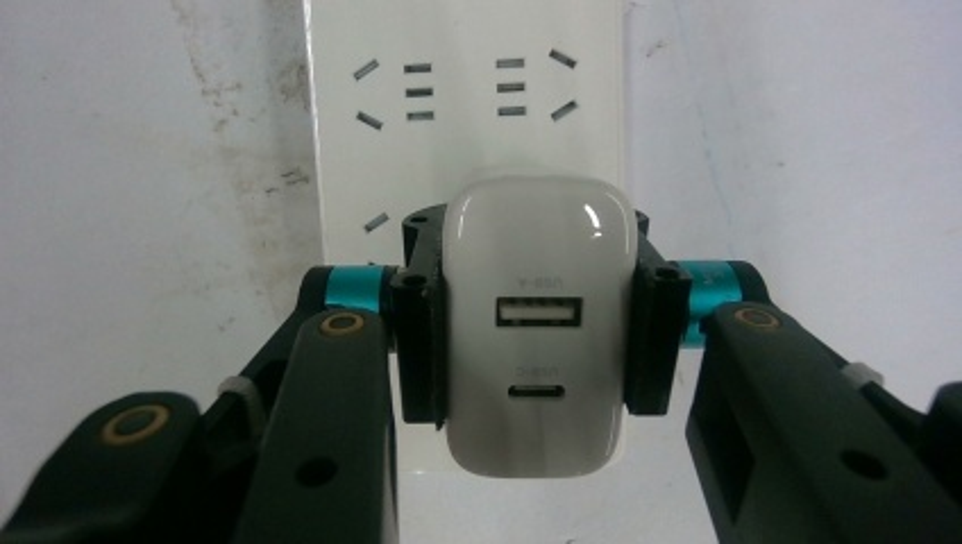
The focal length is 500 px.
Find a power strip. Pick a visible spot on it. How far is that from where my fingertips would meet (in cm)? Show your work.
Where the fingertips would meet: at (519, 300), depth ~ 11.2 cm
Power strip: at (466, 87), depth ~ 13.4 cm
Forward = object depth - fingertip depth = 13.4 - 11.2 = 2.2 cm
Right of the fingertips ~ -1.3 cm
Down from the fingertips ~ -5.7 cm
Distance = sqrt(forward**2 + right**2 + down**2) = sqrt(2.2**2 + (-1.3)**2 + (-5.7)**2) = 6.2 cm
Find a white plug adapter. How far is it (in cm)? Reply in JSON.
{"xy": [538, 230], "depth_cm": 8.8}
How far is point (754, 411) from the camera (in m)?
0.062
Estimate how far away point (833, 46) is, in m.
0.156
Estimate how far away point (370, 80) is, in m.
0.135
